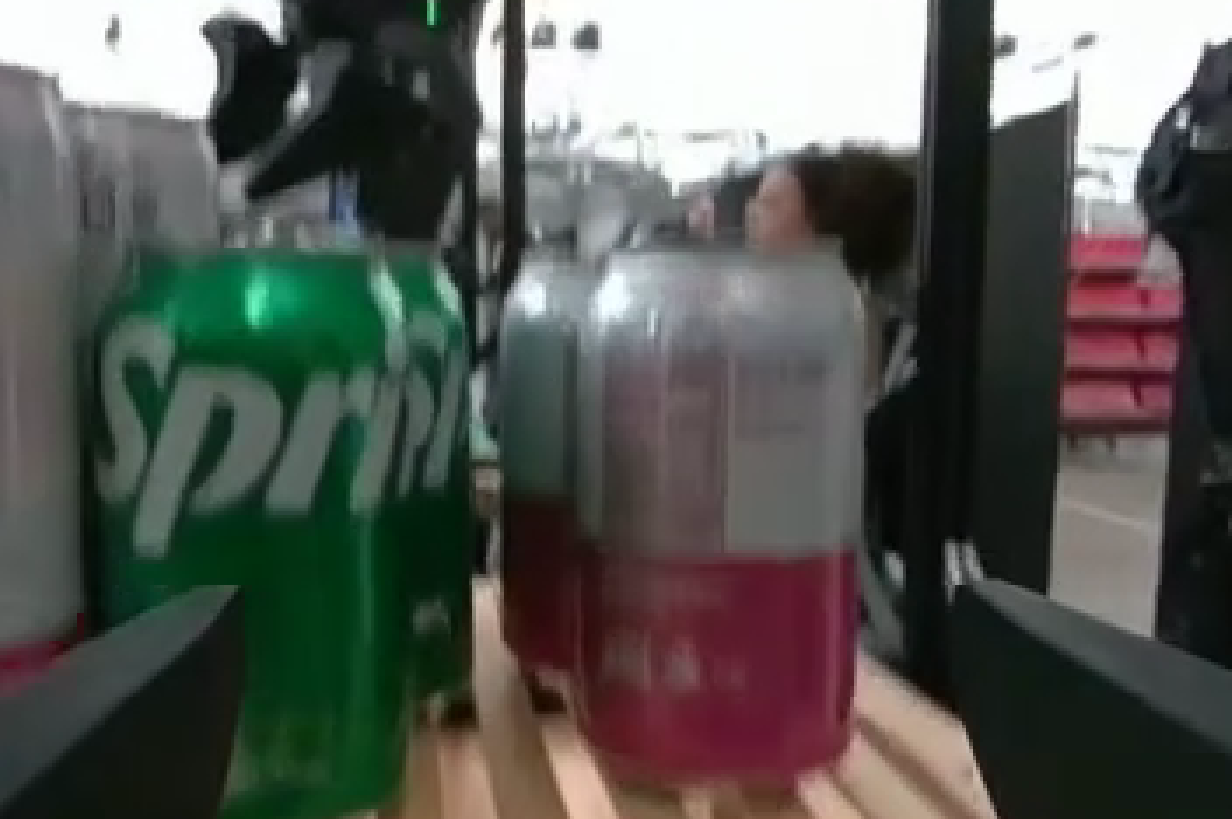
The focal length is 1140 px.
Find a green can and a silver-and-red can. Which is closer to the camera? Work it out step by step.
Green can: pixel (253, 358), depth ≈ 21.1 cm
Silver-and-red can: pixel (540, 323), depth ≈ 32.0 cm
Compare the depths: 21.1 < 32.0
Answer: green can
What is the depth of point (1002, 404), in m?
3.81
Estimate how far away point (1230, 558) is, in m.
0.87
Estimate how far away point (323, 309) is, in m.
0.22
